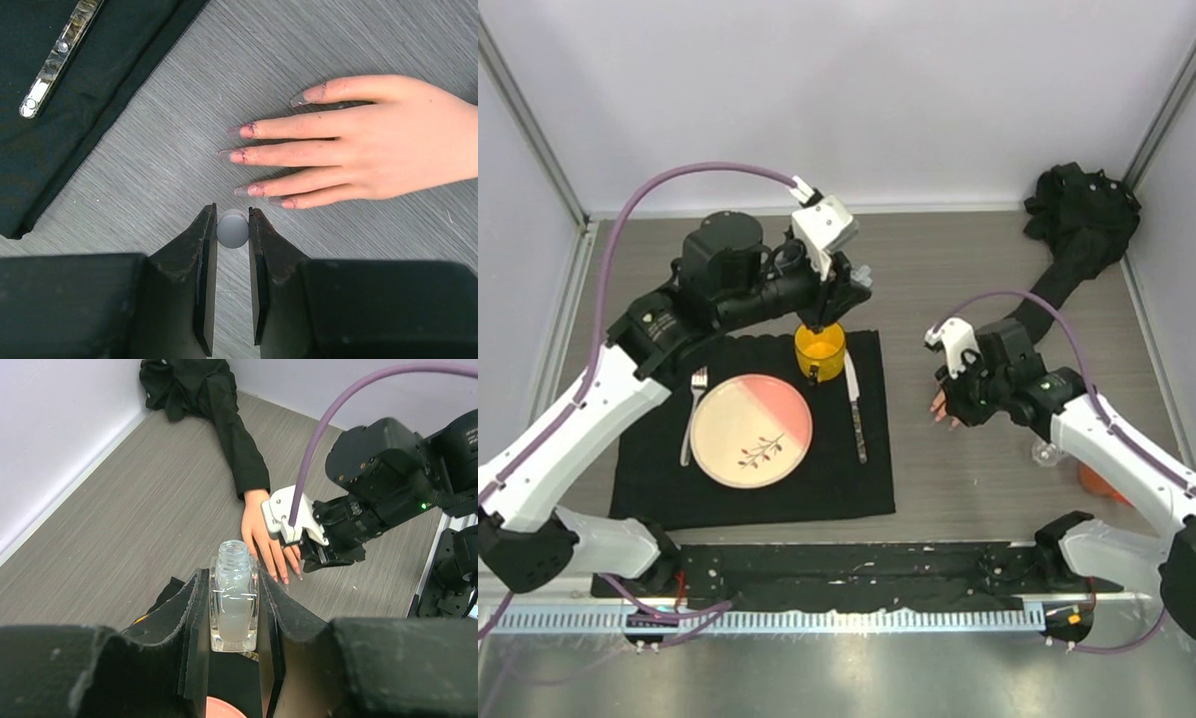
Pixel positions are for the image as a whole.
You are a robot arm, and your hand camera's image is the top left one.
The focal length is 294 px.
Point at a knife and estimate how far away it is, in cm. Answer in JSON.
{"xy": [59, 56], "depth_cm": 19.9}
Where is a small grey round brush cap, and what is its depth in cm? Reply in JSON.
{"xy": [232, 229], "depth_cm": 13.5}
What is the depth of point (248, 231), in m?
0.134
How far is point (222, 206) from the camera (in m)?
0.235
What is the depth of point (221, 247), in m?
0.243
